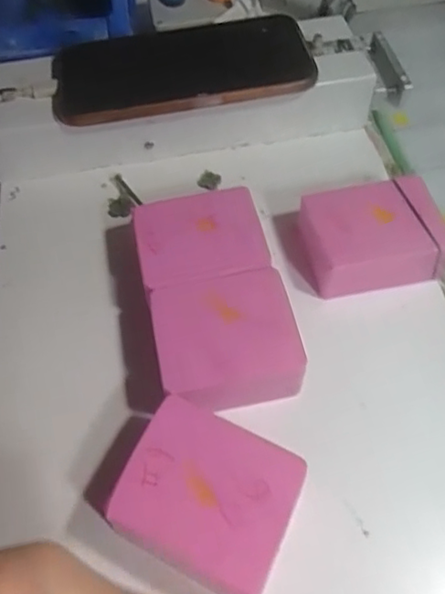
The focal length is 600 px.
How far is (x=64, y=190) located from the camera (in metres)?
0.388

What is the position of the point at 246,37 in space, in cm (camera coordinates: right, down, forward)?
(1.6, -17.2, 37.9)

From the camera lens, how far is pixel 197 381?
28.4 centimetres

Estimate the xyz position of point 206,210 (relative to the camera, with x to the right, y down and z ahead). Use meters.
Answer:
(-0.009, -0.049, 0.332)

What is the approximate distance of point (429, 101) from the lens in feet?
1.324

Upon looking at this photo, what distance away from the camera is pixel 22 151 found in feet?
1.211

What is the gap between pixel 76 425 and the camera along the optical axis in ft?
1.018

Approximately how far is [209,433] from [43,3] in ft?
1.443

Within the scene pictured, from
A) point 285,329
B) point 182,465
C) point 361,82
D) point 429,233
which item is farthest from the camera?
point 361,82

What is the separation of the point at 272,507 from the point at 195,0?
36.0 centimetres

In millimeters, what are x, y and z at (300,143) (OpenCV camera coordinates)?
(53, -106, 406)

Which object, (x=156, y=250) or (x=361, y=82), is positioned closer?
(x=156, y=250)

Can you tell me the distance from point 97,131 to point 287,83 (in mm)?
121

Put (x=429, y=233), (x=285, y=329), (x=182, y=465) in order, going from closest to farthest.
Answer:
1. (x=182, y=465)
2. (x=285, y=329)
3. (x=429, y=233)

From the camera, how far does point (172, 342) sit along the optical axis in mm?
292

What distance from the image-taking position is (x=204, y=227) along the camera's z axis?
32.6cm

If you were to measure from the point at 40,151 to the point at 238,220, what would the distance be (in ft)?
0.463

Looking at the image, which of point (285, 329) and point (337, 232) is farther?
point (337, 232)

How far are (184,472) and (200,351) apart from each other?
5.4cm

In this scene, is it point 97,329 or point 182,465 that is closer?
point 182,465

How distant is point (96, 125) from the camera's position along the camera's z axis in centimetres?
36.0

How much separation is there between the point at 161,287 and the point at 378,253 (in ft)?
0.378

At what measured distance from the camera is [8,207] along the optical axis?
381 millimetres
